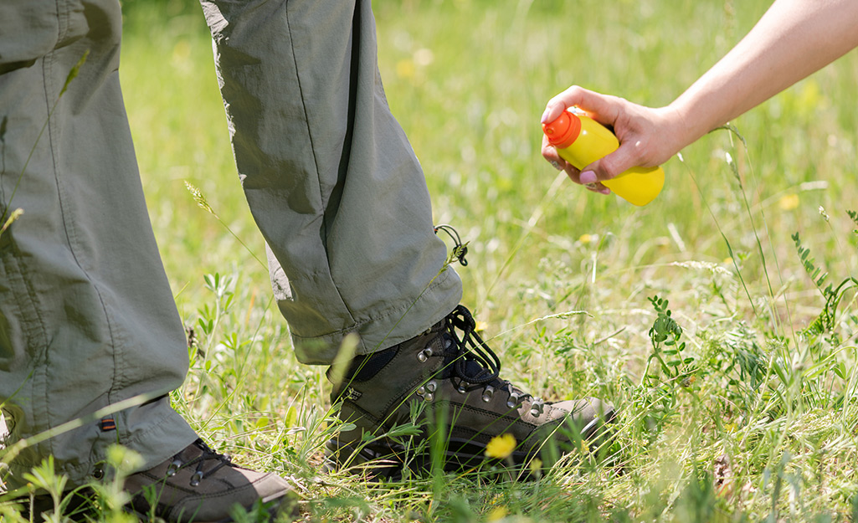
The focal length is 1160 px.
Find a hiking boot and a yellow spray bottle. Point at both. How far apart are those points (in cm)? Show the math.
Hiking boot: pixel (449, 403), depth ≈ 114.3 cm
Yellow spray bottle: pixel (596, 146), depth ≈ 117.5 cm
Difference across the image ≈ 29.5 cm
Depth difference = 117.5 - 114.3 = 3.2 cm
Total distance = √(difference across the image² + depth difference²) = √(29.5² + 3.2²) = 29.7 cm
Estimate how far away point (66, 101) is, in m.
0.98
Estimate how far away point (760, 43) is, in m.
1.13
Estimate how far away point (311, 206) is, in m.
1.08
